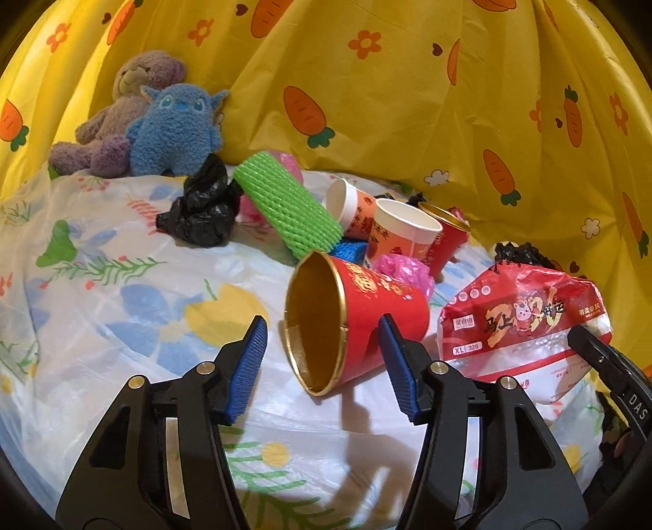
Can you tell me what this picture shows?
A black gripper with blue pads reaches toward paper cups, crumpled plastic and a red and white packet on a floral sheet, with two plush toys and a yellow carrot-patterned sheet behind.
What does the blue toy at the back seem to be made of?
It seems to be made of soft, fuzzy plush fabric.
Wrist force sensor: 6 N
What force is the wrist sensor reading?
The wrist force sensor reads 6 N.
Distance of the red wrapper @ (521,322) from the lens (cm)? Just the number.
11.5
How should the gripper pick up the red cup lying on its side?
Grip it gently around the sides, since it looks like thin paper that could crush easily.
